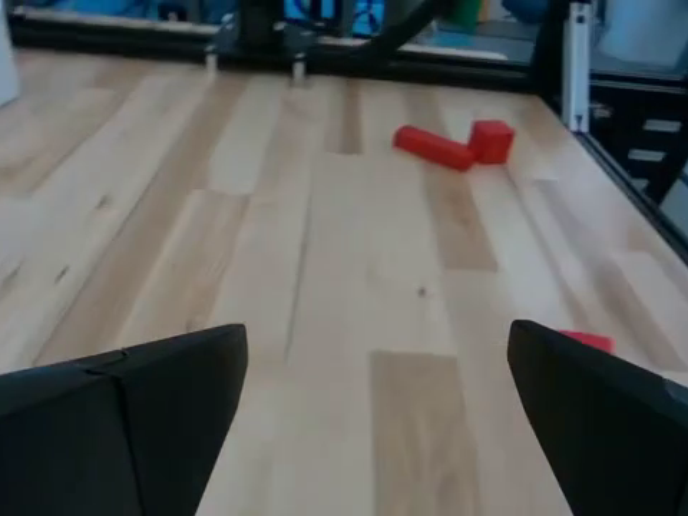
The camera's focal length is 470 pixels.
is the surface at (412,202) behind the surface at (123,275) depth-wise
Write 1 for yes and 0 for no. -> 1
What's the distance between the surface at (412,202) and the surface at (306,70)? -> Around 30.3 cm.
depth from camera for the surface at (251,361) -> That's 23.3 cm.
